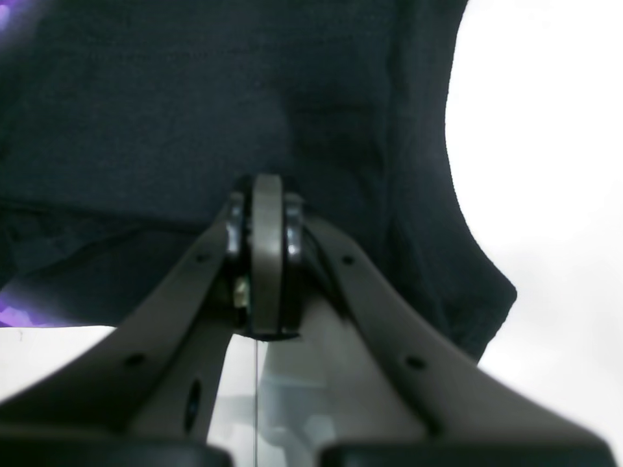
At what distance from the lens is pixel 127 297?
163 millimetres

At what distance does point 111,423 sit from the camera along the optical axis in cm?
4.3

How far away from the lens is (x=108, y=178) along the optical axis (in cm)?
15.4

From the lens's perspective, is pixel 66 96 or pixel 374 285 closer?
pixel 374 285

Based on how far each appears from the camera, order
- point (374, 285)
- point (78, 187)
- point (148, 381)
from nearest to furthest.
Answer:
1. point (148, 381)
2. point (374, 285)
3. point (78, 187)

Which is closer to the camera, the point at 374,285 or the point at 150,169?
the point at 374,285

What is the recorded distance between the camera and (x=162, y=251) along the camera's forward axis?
160 millimetres

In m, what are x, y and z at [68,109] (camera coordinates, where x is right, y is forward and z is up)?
(-0.114, 0.155, 0.058)

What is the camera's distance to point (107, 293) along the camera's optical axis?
0.537 feet

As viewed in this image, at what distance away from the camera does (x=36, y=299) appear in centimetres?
16.6

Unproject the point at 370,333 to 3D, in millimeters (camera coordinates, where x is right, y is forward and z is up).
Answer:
(10, 65, -18)

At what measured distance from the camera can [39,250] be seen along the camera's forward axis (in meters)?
0.162

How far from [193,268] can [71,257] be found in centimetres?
12.2

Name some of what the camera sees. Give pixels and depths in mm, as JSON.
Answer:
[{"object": "black cloth", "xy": [148, 117], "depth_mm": 154}]

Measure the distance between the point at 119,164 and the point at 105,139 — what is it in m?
0.014

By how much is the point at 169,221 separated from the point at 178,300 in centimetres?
9.4

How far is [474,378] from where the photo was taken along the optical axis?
5.8 cm

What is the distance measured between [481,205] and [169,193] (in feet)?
0.465
